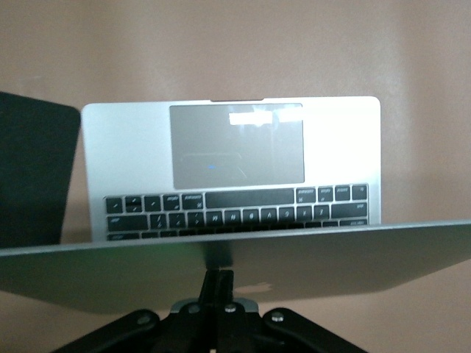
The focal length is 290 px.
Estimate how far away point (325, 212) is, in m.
0.30
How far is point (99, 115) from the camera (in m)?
0.28
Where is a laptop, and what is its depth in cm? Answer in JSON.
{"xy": [182, 168], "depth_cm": 28.7}
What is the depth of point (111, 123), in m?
0.28
